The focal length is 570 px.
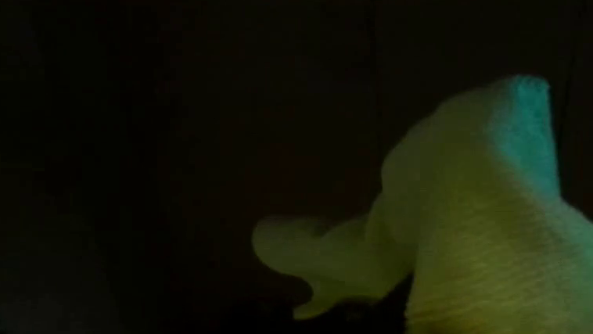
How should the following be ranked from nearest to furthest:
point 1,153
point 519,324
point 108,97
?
point 519,324, point 1,153, point 108,97

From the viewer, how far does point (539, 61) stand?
33.8 centimetres

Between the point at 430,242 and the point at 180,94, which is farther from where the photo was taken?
the point at 180,94

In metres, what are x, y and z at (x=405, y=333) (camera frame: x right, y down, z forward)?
(0.022, 0.034, 0.114)

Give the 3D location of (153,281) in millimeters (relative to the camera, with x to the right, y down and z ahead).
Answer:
(-104, 85, 435)

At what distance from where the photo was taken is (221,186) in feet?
1.397

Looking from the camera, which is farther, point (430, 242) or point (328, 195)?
point (328, 195)

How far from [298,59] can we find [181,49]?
2.98 inches

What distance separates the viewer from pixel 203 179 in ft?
1.397

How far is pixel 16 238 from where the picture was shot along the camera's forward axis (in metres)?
0.306

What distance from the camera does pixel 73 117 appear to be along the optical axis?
345mm

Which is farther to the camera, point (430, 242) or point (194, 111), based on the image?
point (194, 111)

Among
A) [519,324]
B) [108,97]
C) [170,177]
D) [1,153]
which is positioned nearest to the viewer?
[519,324]

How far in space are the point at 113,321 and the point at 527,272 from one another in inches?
13.22

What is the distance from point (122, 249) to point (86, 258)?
0.036 m

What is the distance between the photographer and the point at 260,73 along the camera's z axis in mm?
381

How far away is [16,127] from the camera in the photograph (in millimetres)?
303

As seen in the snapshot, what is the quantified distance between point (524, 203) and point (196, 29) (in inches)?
11.87

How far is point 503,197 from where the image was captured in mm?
116

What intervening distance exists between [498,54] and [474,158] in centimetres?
24.6

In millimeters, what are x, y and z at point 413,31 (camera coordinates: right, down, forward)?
(71, -82, 348)

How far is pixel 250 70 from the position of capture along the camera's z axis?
382 mm

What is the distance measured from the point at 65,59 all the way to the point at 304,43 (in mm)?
134
